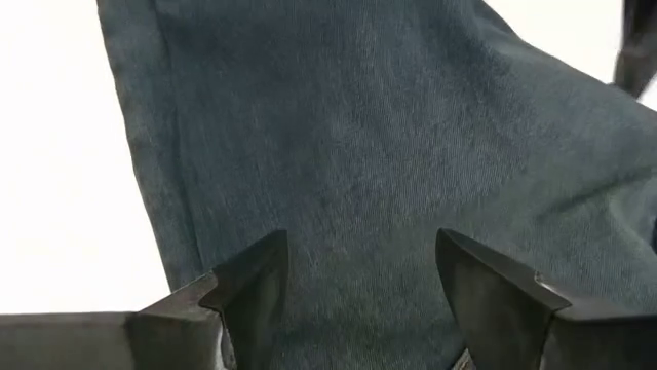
depth from camera for the spot at column 534, row 330
Reply in plain English. Answer: It's roughly 6.1 centimetres from the lens.
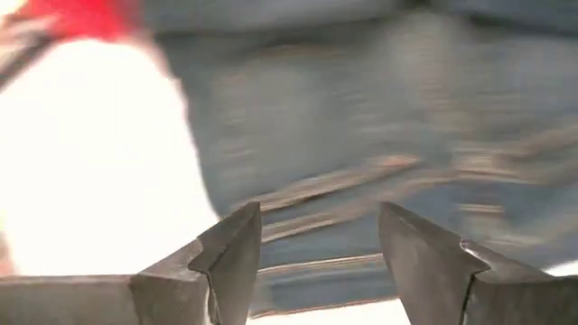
depth from camera for the spot at column 96, row 100
Reply in plain English. Answer: It's roughly 34.7 centimetres from the lens.
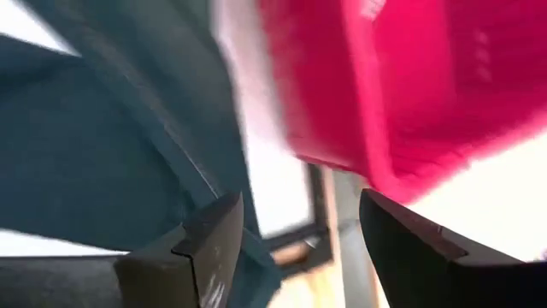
depth from camera for the spot at column 81, row 250
Reply in plain English. Answer: It's roughly 33.5 centimetres from the lens.
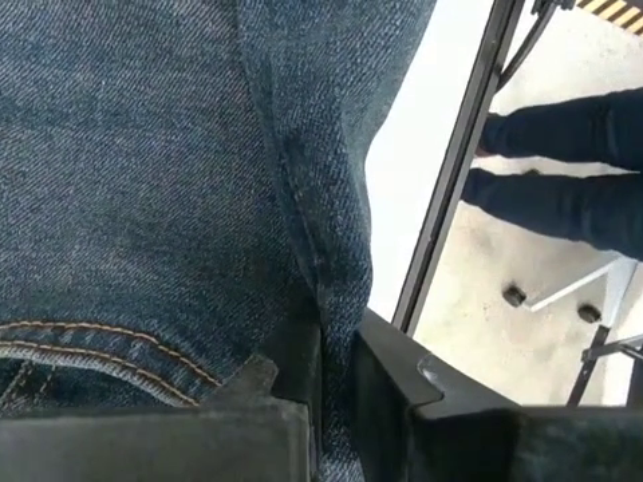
depth from camera for the spot at column 565, row 125
Reply in plain English. Answer: It's roughly 84.2 centimetres from the lens.
